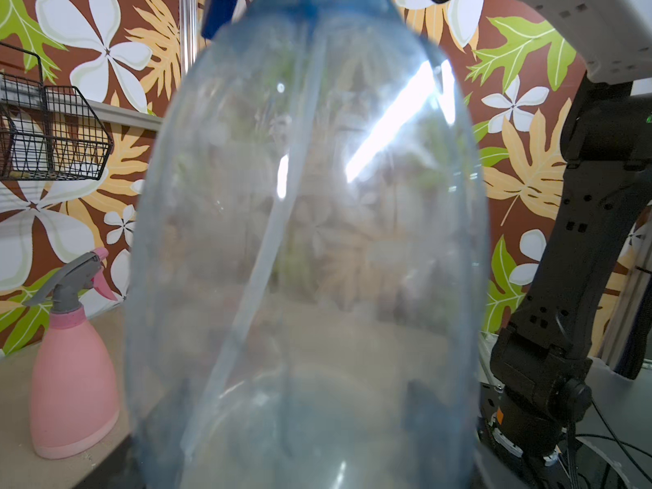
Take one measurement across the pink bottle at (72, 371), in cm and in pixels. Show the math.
True span: about 20.0 cm
Edges: (69, 263), (76, 453)
Span in the image = sqrt((76 - 69)^2 + (453 - 263)^2) = 190 px
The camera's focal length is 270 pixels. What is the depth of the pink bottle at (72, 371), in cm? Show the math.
Distance from the camera = focal length * true span / span in the image = 270 * 20.0 / 190 = 28.4 cm
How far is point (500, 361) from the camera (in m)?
0.338
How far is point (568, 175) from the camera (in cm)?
29.3
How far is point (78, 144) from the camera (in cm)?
49.2
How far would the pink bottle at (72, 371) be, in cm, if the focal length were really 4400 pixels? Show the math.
Distance from the camera = focal length * true span / span in the image = 4400 * 20.0 / 190 = 463.2 cm
